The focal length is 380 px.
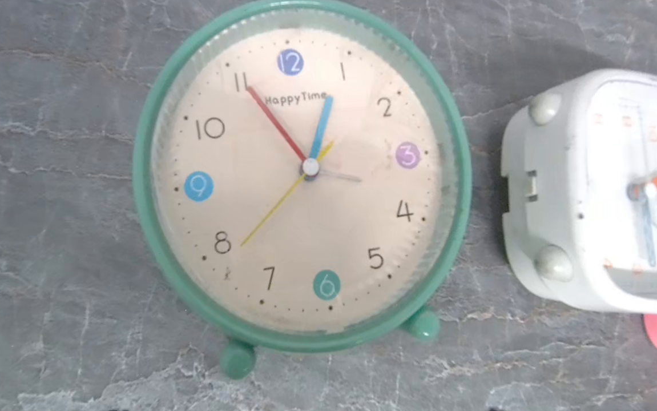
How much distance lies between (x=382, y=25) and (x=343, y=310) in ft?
0.337

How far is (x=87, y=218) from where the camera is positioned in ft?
0.506

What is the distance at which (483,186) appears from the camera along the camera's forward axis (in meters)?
0.191

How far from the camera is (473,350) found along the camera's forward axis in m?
0.179

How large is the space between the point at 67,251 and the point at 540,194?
191 millimetres

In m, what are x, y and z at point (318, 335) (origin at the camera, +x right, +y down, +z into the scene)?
(-0.004, 0.043, 0.136)

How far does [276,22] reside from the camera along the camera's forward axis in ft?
0.482

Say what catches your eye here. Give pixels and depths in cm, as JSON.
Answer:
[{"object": "teal alarm clock", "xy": [303, 173], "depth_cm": 14.4}]

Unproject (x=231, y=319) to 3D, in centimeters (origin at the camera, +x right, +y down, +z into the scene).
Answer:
(-3.3, 3.6, 12.6)

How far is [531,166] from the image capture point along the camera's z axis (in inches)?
6.31

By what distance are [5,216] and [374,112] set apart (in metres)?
0.154

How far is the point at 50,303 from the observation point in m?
0.147

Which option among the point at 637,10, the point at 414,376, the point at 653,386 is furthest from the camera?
the point at 637,10

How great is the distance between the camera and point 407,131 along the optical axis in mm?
156

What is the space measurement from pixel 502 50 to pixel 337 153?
0.118 metres

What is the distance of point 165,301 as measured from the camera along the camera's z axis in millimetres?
156

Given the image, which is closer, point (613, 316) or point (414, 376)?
point (414, 376)

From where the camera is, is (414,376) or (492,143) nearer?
(414,376)
